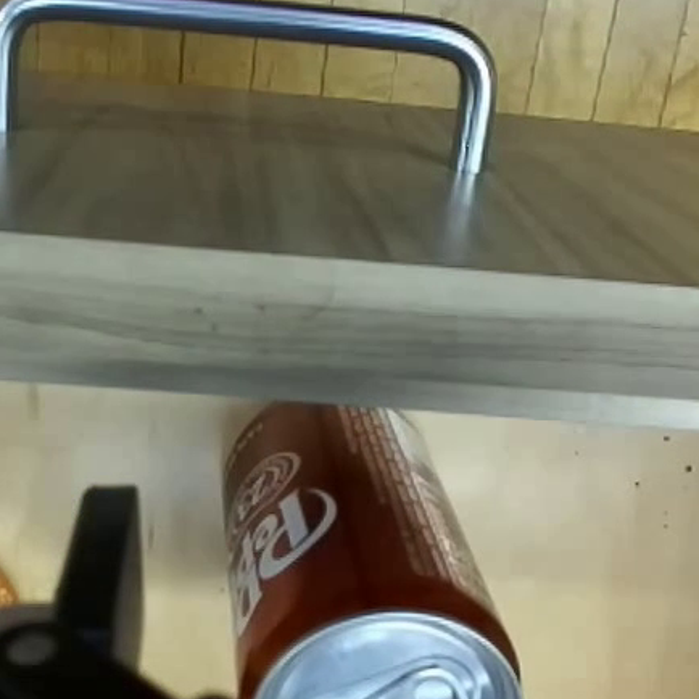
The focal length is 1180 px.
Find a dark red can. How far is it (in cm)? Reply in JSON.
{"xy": [379, 662], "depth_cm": 22.5}
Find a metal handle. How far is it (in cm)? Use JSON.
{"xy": [50, 2], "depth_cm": 23.7}
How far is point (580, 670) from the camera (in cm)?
35.8
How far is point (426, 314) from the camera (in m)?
0.191
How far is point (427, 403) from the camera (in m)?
0.198
